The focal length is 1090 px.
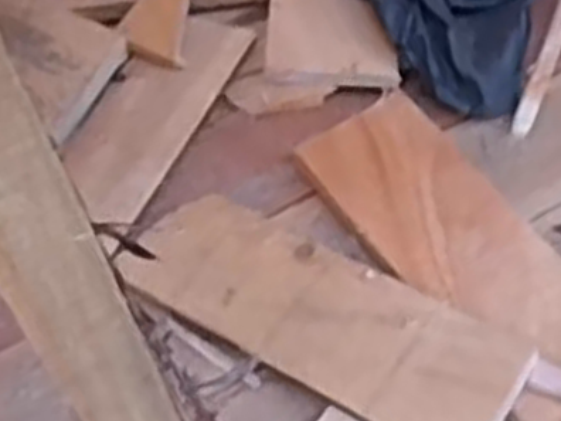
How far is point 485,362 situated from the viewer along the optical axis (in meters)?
0.62

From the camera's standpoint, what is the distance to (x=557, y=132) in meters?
0.77

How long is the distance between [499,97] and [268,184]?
17.1 centimetres

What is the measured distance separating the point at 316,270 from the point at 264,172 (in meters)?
0.11

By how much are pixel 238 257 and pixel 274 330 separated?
6.0 cm

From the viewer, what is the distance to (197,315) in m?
0.66

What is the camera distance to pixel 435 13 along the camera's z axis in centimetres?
75.0

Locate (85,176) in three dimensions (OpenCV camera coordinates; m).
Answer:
(-0.128, -0.023, 0.735)

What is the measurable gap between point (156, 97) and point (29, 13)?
0.11 meters

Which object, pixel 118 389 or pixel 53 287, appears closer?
pixel 53 287

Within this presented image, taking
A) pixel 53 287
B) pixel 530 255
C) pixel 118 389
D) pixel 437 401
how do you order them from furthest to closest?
1. pixel 530 255
2. pixel 437 401
3. pixel 118 389
4. pixel 53 287

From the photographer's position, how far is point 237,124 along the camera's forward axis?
0.78 meters

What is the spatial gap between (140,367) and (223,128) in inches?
16.17

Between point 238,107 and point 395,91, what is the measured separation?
0.370 feet

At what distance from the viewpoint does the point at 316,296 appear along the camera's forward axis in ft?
2.15

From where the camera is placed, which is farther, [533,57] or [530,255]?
[533,57]

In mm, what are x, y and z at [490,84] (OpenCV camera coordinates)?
(145, -87, 746)

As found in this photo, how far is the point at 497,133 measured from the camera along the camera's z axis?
76.5 centimetres

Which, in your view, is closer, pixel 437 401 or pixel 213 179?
pixel 437 401

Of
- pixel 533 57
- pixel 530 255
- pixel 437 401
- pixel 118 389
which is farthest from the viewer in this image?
pixel 533 57

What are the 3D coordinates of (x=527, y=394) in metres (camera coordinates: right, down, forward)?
(0.141, 0.105, 0.619)

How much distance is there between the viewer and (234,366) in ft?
2.14

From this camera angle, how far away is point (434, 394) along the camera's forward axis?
606 millimetres
